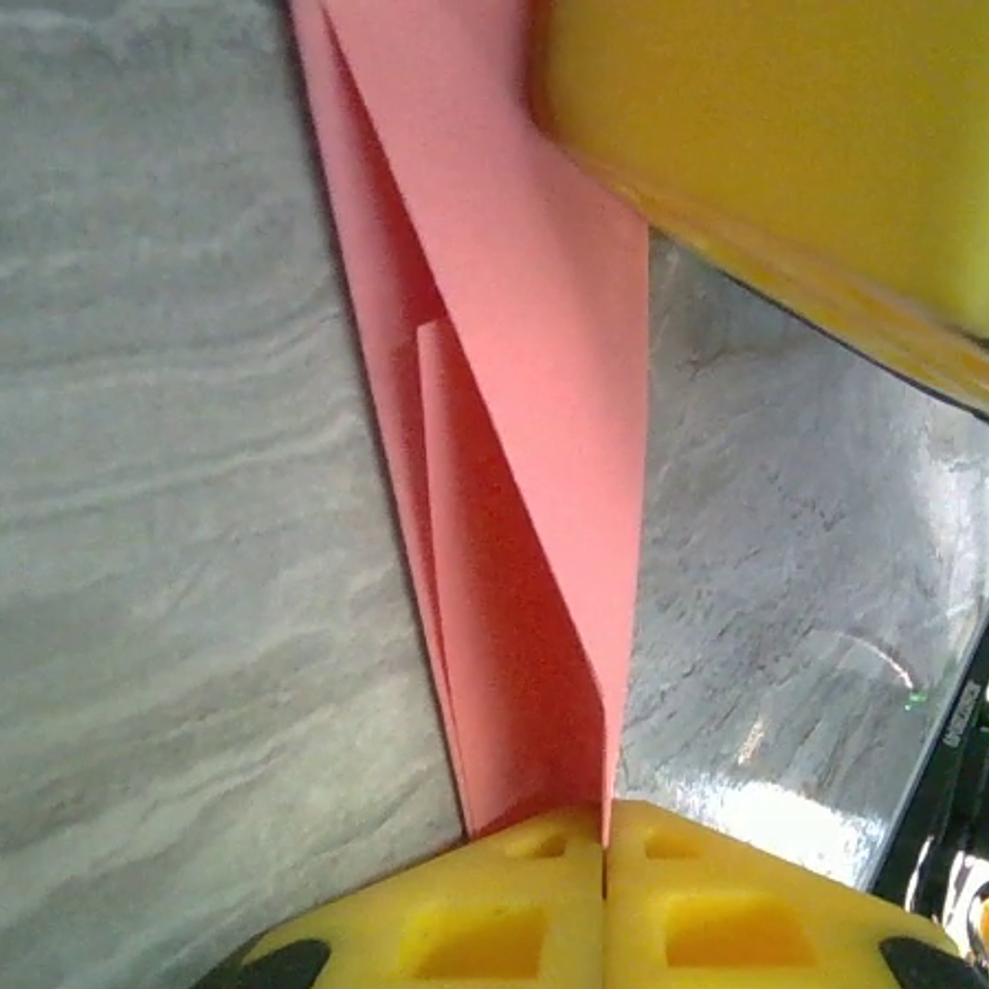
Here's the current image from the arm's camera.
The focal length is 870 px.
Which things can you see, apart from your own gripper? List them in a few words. Folded pink paper, large yellow object, black item at the edge
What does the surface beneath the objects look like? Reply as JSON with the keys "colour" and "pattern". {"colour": "grey", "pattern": "streaked, like stone"}
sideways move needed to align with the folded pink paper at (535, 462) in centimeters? left 0.6 cm
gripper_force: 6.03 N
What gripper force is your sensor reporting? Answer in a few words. 6.03 N
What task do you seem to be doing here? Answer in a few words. Gripping or folding pink paper
